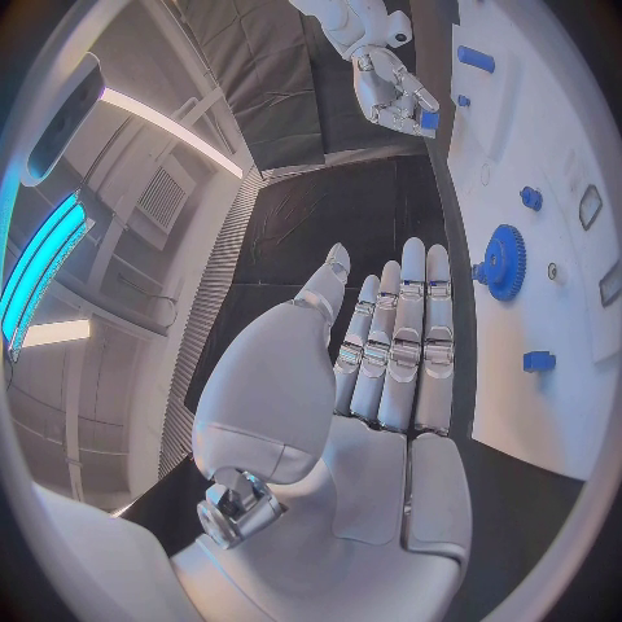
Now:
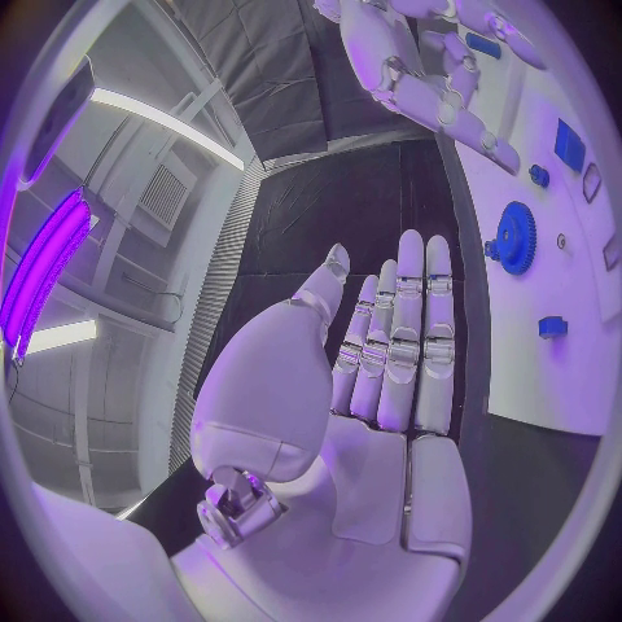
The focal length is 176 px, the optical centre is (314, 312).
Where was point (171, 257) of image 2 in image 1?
[167, 260]
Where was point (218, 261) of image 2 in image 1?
[213, 267]
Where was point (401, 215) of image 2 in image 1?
[394, 230]
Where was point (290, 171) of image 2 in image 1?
[288, 182]
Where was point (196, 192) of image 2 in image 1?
[194, 197]
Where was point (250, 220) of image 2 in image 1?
[247, 229]
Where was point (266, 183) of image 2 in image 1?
[263, 192]
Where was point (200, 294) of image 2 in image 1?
[194, 300]
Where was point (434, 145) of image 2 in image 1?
[428, 162]
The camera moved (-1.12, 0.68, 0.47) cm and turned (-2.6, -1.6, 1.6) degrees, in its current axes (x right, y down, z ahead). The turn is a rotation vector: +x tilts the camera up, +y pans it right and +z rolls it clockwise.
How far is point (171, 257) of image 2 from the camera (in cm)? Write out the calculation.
Match in image 1: (167, 260)
Lens distortion: too large to triangulate
Depth by eye ~ 157.5 cm
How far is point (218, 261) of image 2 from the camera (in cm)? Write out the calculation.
Match in image 1: (213, 267)
Lens distortion: too large to triangulate
Depth by eye ~ 137.0 cm
